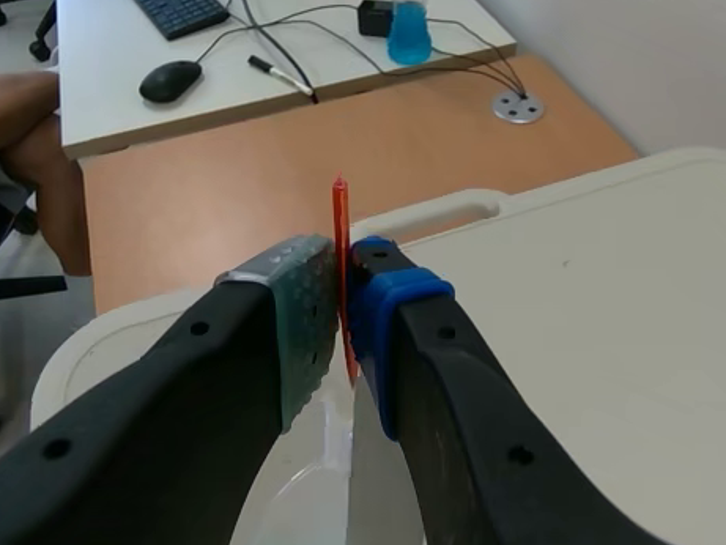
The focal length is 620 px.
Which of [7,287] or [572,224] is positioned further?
[7,287]

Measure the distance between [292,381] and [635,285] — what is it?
340 mm

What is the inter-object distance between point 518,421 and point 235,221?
71.1cm

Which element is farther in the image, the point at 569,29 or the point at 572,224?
the point at 569,29

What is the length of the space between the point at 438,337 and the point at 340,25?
1.01 meters

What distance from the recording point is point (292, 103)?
2.969 feet

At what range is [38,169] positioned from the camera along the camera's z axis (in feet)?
3.75

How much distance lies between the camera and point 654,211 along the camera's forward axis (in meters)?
0.43

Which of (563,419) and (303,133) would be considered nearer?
(563,419)

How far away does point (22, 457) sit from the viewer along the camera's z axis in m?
0.07

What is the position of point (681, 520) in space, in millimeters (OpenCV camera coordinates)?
(160, 125, 303)

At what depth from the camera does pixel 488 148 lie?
2.669ft

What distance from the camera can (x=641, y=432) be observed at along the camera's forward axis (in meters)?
0.33

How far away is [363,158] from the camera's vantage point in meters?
0.82

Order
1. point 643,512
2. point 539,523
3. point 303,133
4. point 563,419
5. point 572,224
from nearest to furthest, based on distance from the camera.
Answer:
point 539,523 < point 643,512 < point 563,419 < point 572,224 < point 303,133

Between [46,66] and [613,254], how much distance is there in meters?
2.40

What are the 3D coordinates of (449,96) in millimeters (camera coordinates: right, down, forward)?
(127, -258, 891)

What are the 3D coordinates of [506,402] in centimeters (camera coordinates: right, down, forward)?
(1.7, 1.6, 7.4)

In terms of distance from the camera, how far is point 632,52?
749 millimetres

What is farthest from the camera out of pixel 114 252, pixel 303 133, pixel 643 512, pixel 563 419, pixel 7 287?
pixel 7 287

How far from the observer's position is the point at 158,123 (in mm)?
867

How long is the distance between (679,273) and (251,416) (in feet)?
1.24

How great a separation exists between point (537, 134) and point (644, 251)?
1.489 feet
